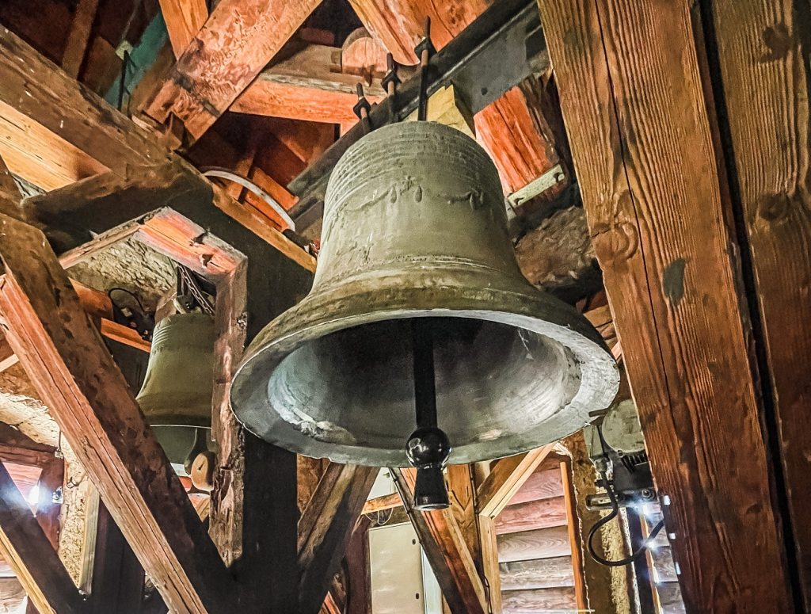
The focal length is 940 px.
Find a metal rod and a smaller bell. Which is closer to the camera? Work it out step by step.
Metal rod: at (424, 372), depth ≈ 262.5 cm
Smaller bell: at (180, 386), depth ≈ 340.2 cm
Compare the depths: 262.5 < 340.2
Closer to the camera: metal rod
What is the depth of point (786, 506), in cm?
209.6
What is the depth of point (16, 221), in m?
2.528
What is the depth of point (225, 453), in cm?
291.7
